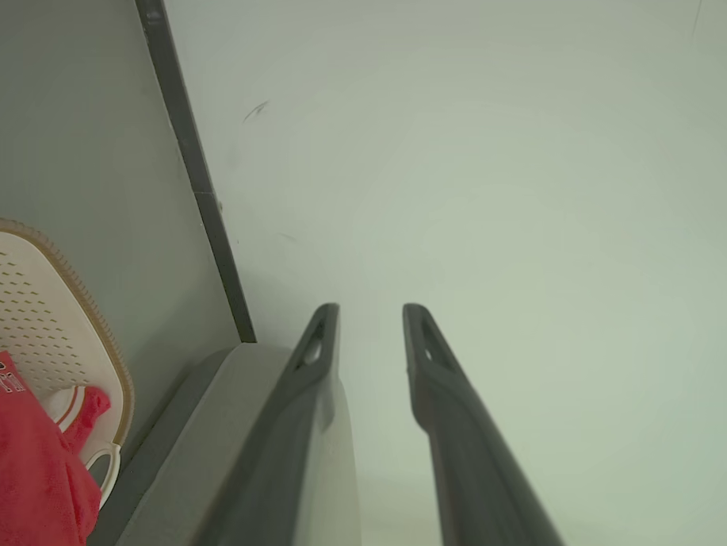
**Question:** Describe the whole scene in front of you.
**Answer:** A pale, mostly bare wall fills much of the view, with a dark strip running down beside a greyer panel. At the left edge is a cream basket with small holes, with red plush fabric in or against it. My two dark gripper fingers reach up from the bottom, near a grey rounded surface.

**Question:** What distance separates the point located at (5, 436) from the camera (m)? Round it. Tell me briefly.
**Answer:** Around 0.36 m.

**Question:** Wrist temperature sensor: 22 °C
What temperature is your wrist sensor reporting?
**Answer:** My wrist sensor is reporting 22 °C.

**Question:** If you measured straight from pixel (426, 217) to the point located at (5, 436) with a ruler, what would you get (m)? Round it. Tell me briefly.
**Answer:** ~0.68 m

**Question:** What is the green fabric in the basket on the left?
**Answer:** The fabric is red, not green.

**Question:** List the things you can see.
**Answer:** I can see a cream perforated basket, red plush fabric with some white on it, a grey rounded surface, a pale wall with a dark strip, and my two gripper fingers.

